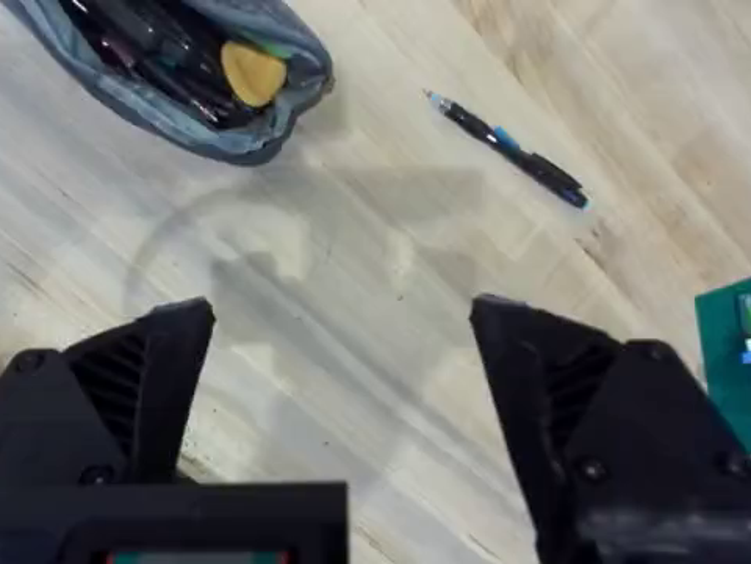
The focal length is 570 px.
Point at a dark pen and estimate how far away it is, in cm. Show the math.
Pixel: (531, 163)
Edges: (430, 91), (587, 202)
Size in pixels = √((587 − 430)² + (202 − 91)²) = 192 px
Physical size ≈ 14.3 cm
Distance from the camera = focal length × physical size ÷ size in pixels = 570 × 14.3 ÷ 192 = 42.5 cm
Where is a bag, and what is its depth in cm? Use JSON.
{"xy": [155, 110], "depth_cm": 30.2}
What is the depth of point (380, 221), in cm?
41.4
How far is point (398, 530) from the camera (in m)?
0.471
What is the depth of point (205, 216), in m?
0.397
